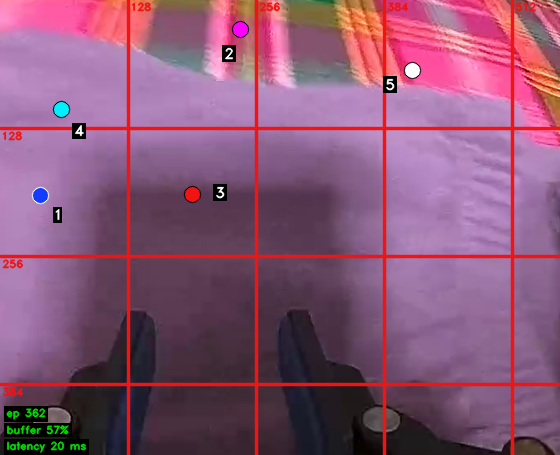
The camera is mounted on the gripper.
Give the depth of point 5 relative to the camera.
10.3 inches
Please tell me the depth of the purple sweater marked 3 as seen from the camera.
5.8 inches
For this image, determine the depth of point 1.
5.5 inches
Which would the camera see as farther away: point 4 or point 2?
point 2
